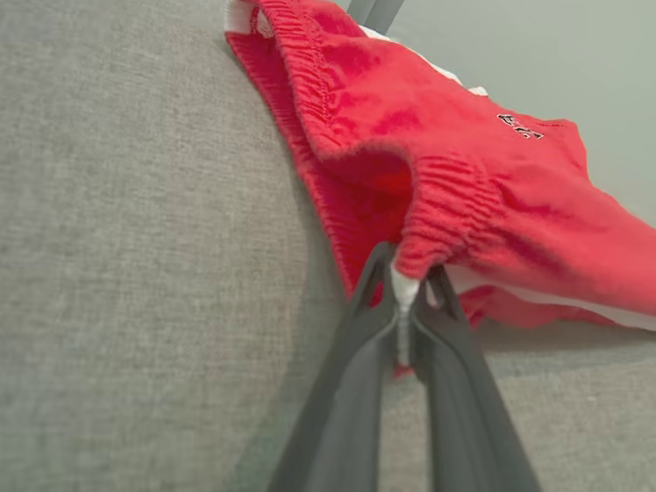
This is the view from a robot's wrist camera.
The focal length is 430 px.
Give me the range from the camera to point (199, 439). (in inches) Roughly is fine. It's 4 in away.
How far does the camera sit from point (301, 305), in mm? Around 121 mm.
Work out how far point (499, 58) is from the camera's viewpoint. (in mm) Point (499, 58) sits about 611 mm away.
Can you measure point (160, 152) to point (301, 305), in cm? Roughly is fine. About 6 cm, straight-line.
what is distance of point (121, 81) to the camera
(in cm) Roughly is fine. I'd say 15 cm.
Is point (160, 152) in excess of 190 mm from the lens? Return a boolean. False
